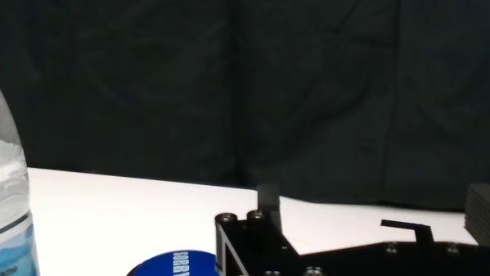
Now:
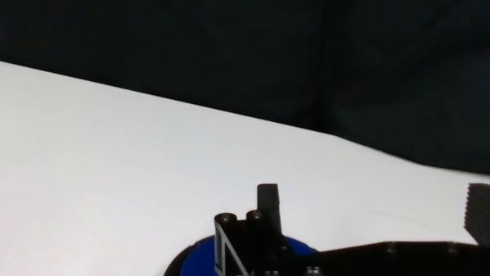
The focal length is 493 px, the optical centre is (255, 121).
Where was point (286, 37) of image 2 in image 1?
[207, 120]
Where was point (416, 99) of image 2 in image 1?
[301, 155]
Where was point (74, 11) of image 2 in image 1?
[45, 117]
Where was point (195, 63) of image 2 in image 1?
[142, 147]
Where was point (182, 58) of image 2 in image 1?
[131, 144]
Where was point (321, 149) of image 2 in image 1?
[238, 199]
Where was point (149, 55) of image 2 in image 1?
[105, 144]
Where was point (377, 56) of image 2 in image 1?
[270, 128]
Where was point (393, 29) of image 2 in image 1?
[277, 109]
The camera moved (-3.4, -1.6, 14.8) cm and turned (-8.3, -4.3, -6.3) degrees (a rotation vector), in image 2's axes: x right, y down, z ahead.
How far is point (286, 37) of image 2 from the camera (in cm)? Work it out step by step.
Match in image 1: (207, 120)
Lens distortion: small
Corrected for the turn = (207, 120) rotated by (8.3, 4.3, 6.3) degrees = (248, 45)
Shift in x = 248 - 286 = -38 px
Pixels from centre = 248 - 255 = -7 px
Depth = (focal length * move right - pixels from centre * move ahead) / shift = (493 * (-3.4) - (-7) * 14.8) / (-38) = (-1676.2 - (-103.6)) / (-38) = -1572.6 / (-38) = 41.4 cm
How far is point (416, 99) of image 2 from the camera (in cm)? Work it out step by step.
Match in image 1: (301, 155)
Lens distortion: small
Corrected for the turn = (301, 155) rotated by (8.3, 4.3, 6.3) degrees = (339, 91)
Shift in x = 339 - 416 = -77 px
Pixels from centre = 339 - 255 = 84 px
Depth = (focal length * move right - pixels from centre * move ahead) / shift = (493 * (-3.4) - 84 * 14.8) / (-77) = (-1676.2 - 1243.2) / (-77) = -2919.4 / (-77) = 37.9 cm
